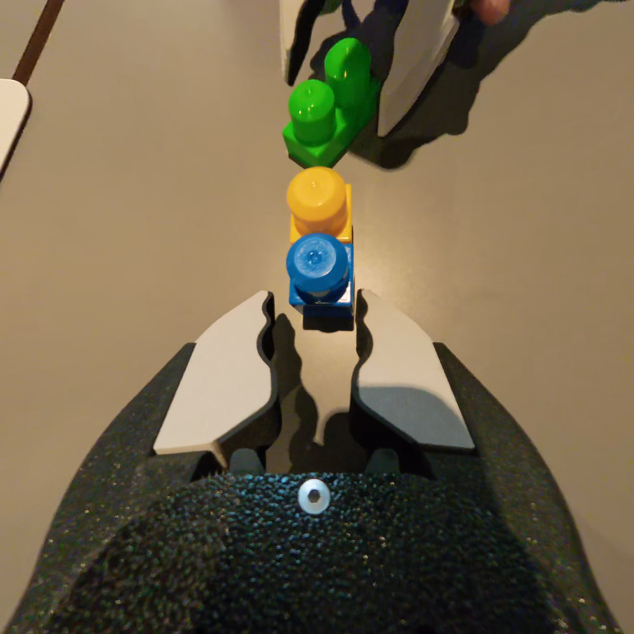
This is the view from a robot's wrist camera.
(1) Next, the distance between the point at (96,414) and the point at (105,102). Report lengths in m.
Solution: roughly 0.248 m
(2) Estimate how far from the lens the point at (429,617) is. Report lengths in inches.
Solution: roughly 1.5 in
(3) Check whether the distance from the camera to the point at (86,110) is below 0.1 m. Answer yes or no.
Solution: no
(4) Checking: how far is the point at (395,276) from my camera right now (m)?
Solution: roughly 0.164 m
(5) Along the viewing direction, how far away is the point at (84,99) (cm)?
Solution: roughly 22.3 cm
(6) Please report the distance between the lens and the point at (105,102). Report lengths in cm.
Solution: roughly 22.0 cm
